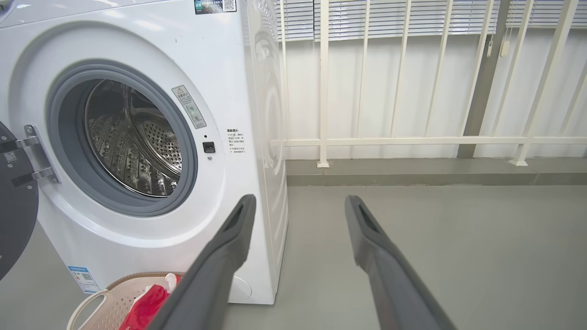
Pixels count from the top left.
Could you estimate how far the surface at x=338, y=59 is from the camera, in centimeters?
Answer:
124.6
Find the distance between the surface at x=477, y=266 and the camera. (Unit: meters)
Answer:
0.700
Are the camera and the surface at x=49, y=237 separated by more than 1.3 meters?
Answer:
no
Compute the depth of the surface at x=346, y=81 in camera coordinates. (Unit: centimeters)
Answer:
128.7
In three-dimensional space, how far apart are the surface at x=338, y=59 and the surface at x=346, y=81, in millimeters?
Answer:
124
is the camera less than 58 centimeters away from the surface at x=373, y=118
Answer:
no
